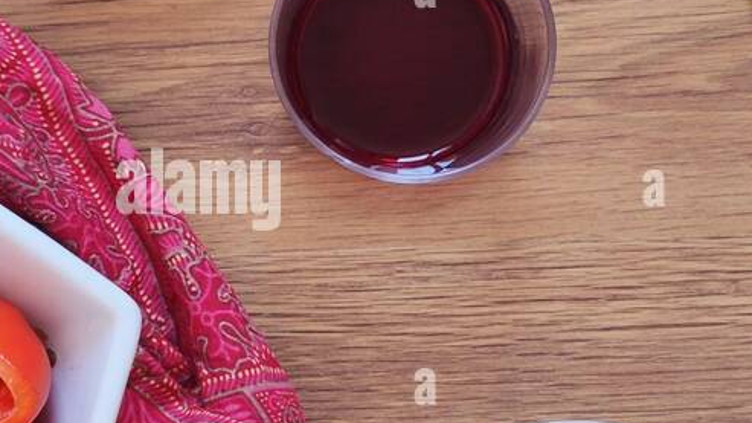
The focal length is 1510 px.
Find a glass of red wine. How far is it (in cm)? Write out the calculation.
Position in the image: (414, 45)
Edge pixels: (269, 45), (555, 41)
Size in pixels = √((555 − 269)² + (45 − 41)²) = 286 px
True size ≈ 8.6 cm
Distance = focal length × true size / size in pixels = 1510 × 8.6 / 286 = 45.4 cm
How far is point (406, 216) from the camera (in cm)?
47.3
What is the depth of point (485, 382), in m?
0.474
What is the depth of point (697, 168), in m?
0.474
